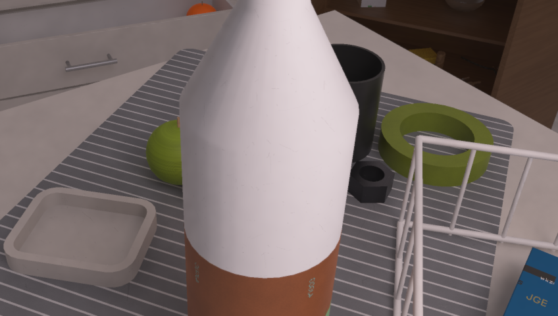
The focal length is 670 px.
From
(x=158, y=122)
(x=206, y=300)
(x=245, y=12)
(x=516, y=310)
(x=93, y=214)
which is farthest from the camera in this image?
(x=158, y=122)

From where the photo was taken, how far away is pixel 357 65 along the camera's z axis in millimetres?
689

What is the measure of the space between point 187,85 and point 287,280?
0.366 feet

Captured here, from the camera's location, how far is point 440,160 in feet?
2.135

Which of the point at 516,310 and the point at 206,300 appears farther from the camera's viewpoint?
the point at 516,310

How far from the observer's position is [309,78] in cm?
29.5

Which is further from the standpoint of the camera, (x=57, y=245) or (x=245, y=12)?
(x=57, y=245)

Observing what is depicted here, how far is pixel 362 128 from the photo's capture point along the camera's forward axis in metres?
0.659

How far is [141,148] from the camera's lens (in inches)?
26.82

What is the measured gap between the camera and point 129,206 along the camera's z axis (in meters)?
0.591

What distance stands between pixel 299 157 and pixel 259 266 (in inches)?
2.72

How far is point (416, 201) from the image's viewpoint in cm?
48.3

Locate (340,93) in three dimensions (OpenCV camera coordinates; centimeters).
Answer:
(2.8, -3.0, 31.0)

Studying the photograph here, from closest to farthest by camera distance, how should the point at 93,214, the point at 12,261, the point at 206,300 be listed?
the point at 206,300 < the point at 12,261 < the point at 93,214

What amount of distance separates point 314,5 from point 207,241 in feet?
4.792

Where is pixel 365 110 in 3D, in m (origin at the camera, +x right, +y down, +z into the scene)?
(0.083, -0.046, 0.646)

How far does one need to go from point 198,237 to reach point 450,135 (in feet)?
1.465

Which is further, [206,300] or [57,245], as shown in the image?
[57,245]

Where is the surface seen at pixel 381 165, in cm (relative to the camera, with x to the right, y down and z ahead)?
(9.8, 0.7, 64.6)

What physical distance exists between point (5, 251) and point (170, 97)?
11.12 inches

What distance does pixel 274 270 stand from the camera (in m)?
0.339

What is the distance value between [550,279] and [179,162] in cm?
32.2

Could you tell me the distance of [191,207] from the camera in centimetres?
34.0
